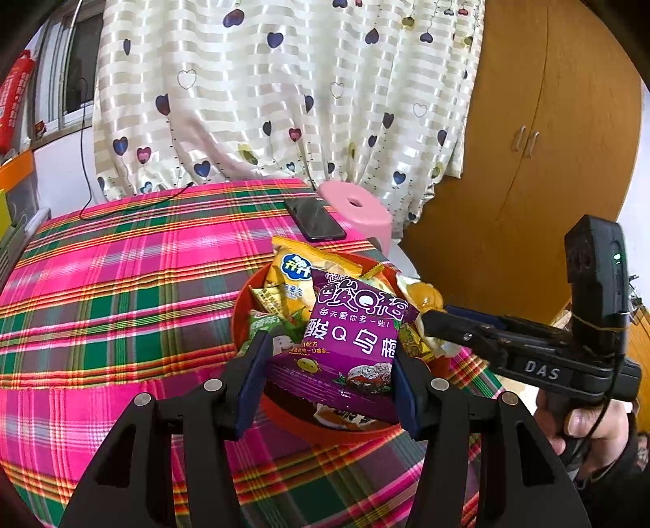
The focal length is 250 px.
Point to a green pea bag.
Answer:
[264, 325]

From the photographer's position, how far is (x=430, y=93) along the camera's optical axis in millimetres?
617

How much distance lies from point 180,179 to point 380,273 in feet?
2.007

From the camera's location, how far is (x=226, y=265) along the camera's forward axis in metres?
0.337

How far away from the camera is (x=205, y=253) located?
348mm

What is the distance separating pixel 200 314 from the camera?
264 millimetres

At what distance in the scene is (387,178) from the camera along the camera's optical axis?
845 millimetres

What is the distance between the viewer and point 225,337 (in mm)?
250

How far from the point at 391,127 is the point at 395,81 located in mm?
180

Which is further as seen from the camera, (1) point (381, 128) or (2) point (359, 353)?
(1) point (381, 128)

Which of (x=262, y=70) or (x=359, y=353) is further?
(x=262, y=70)

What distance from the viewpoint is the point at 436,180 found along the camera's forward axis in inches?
33.97

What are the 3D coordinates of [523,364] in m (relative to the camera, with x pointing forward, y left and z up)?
(0.090, -0.101, -0.047)

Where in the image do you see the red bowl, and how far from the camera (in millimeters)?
[337, 427], 153 millimeters

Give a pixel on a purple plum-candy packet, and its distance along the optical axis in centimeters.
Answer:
(352, 333), 9.7 centimeters

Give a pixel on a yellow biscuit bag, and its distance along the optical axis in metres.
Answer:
(299, 270), 0.228 metres

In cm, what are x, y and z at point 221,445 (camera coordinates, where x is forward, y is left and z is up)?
(5.2, 2.8, -4.7)

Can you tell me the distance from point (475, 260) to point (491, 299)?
0.543 ft

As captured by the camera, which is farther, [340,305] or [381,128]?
[381,128]

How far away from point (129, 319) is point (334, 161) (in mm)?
733

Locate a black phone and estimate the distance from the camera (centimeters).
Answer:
(315, 219), 46.6 centimeters

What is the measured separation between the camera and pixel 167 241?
0.355 meters
